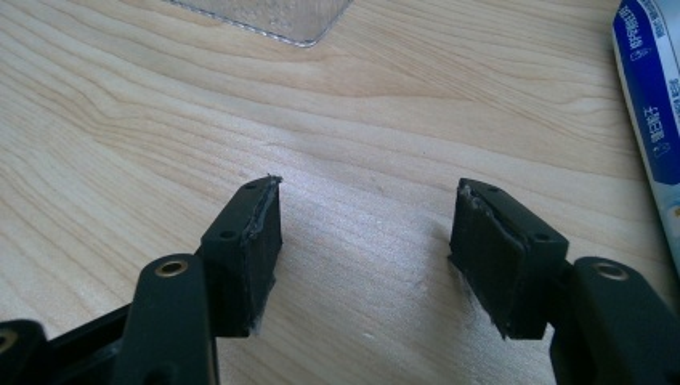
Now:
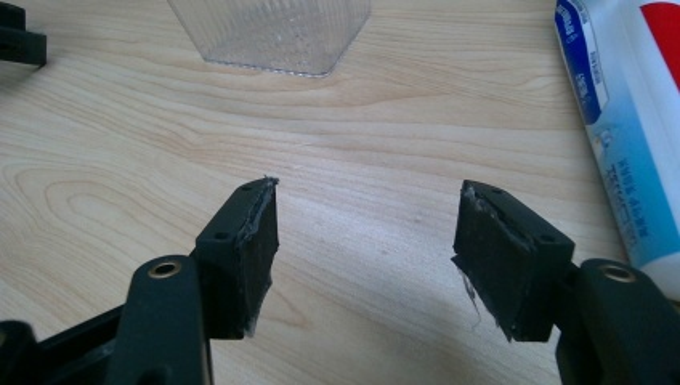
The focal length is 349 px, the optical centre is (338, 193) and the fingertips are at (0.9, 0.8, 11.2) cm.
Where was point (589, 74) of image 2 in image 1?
[668, 111]
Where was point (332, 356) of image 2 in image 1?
out of view
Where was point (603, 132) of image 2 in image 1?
out of view
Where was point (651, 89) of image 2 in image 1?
out of view
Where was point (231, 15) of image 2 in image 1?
out of view
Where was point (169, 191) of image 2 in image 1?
[56, 185]
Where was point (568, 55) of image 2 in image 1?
[631, 76]
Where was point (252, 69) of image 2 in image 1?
[209, 17]
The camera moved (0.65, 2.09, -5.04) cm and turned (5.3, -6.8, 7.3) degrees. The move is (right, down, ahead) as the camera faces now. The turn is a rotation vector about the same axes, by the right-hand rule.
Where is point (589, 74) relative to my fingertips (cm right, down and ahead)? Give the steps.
Same point in image 1: (668, 111)
Lens distortion: small
Without the rotation = (668, 111) rotated by (-5.3, 6.8, -7.3) degrees = (733, 88)
Parallax in x = 733 - 589 = 144 px
Pixels from centre = 733 - 338 = 395 px
Depth = (focal length × move right - pixels from centre × move ahead) / parallax = (349 × 0.65 - 395 × (-5.04)) / 144 = (226.85 - (-1990.8)) / 144 = 2217.65 / 144 = 15.4 cm
Right of the camera = (x - centre x) × depth / focal length = (589 - 338) × 15.4 / 349 = 11.1 cm
Down from the camera = (y - centre y) × depth / focal length = (74 - 193) × 15.4 / 349 = -5.3 cm
Offset = (right, down, depth) - fingertips = (11.1, -5.3, 15.4) - (0.9, 0.8, 11.2) = (10.2, -6.1, 4.2) cm
Would closing now pinch that exact spot? no
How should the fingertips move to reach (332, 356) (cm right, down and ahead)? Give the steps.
Same point in image 1: out of view, so can't triangulate
Depth by eye ≈ 12.2 cm
Right of the camera = (x - centre x) × depth / focal length = (332 - 338) × 12.2 / 349 = -0.2 cm
Down from the camera = (y - centre y) × depth / focal length = (356 - 193) × 12.2 / 349 = 5.7 cm
Offset = (right, down, depth) - fingertips = (-0.2, 5.7, 12.2) - (0.9, 0.8, 11.2) = (-1.1, 4.9, 1.0) cm
Would closing now pinch that exact spot? no
